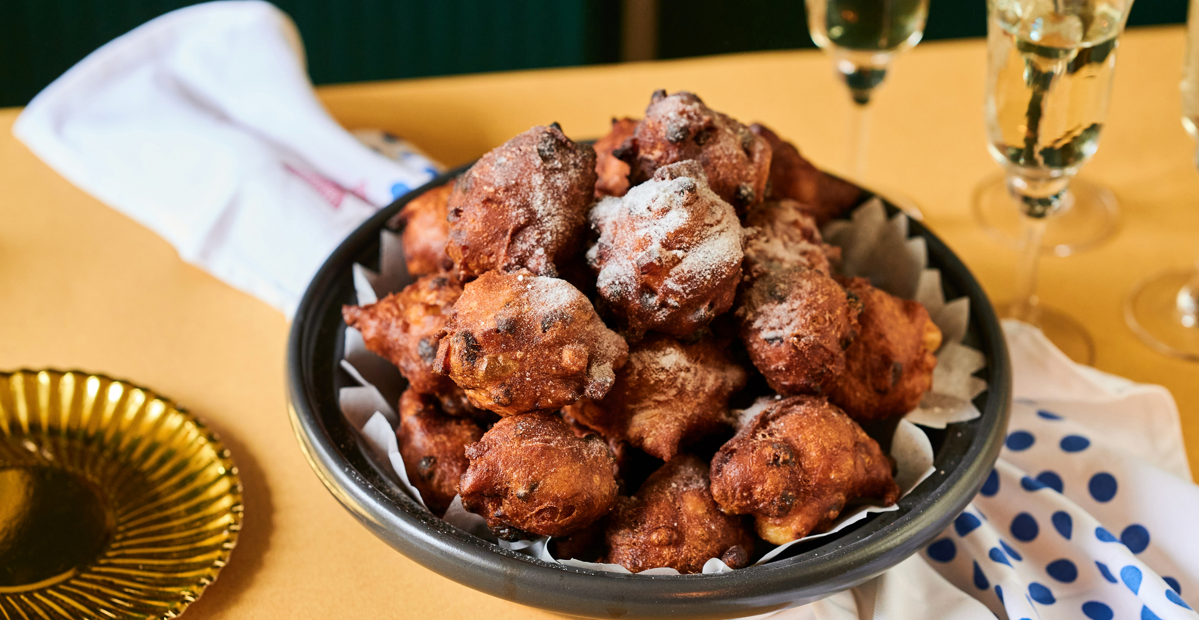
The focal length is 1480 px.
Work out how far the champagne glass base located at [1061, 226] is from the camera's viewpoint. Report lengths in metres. Around 0.720 m.
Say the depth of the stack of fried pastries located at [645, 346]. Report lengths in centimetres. That's 48.1 cm.
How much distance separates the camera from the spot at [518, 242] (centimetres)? Roughly 47.7 cm.
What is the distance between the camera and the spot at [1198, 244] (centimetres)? About 71.0 cm from the camera.
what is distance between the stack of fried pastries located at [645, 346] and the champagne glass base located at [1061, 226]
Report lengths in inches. 12.7 in
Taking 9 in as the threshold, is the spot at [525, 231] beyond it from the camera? Yes
